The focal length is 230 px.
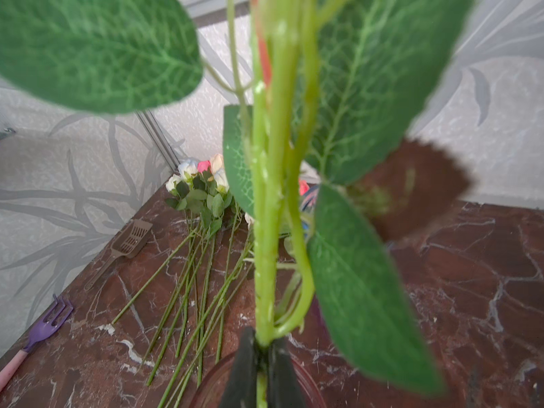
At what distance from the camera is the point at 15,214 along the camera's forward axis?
50.4cm

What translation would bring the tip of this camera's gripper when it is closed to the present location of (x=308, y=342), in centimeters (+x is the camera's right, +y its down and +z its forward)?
(6.3, 15.3, 26.9)

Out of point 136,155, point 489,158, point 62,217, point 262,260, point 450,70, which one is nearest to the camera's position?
point 262,260

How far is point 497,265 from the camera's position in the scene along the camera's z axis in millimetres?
382

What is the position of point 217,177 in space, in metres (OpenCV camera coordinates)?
(-0.136, -0.059, 0.552)

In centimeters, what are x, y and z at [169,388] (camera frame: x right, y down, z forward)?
(-16.6, 27.9, 35.8)

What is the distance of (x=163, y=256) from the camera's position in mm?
553

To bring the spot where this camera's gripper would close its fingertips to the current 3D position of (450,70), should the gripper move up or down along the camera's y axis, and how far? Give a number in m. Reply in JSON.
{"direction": "up", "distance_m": 0.249}

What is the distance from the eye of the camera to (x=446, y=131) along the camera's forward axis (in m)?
0.444

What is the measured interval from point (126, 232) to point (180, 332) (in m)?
0.352

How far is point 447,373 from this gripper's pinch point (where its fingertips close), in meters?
0.353

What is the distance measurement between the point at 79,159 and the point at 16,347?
43.4 centimetres

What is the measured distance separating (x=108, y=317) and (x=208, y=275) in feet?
0.768

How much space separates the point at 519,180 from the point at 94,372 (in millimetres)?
849

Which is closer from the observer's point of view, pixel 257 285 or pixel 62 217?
pixel 257 285

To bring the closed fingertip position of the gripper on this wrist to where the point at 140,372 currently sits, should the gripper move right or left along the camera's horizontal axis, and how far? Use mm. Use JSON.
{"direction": "left", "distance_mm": 224}

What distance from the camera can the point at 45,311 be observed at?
52.1 centimetres

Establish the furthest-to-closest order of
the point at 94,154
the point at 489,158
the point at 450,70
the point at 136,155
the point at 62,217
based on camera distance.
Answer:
the point at 136,155 → the point at 94,154 → the point at 62,217 → the point at 489,158 → the point at 450,70

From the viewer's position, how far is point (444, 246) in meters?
0.420

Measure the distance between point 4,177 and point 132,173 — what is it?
0.959 feet

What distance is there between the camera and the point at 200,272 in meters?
0.497

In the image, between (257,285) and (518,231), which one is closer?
(257,285)

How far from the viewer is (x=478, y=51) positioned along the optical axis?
357mm

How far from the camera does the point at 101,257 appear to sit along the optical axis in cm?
60.2

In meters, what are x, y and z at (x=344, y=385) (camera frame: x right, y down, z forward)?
(0.100, 0.234, 0.321)

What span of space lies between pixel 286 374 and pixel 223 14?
22.21 inches
